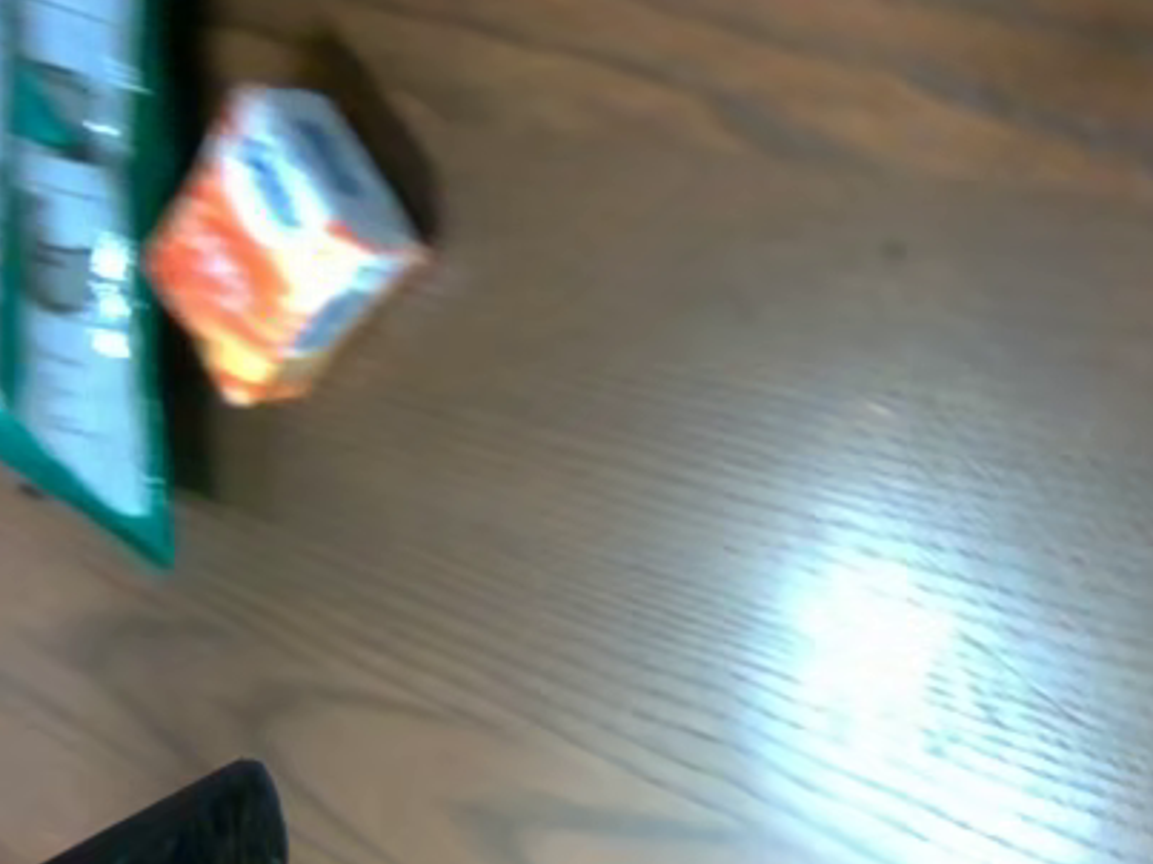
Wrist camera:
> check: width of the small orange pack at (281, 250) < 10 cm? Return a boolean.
true
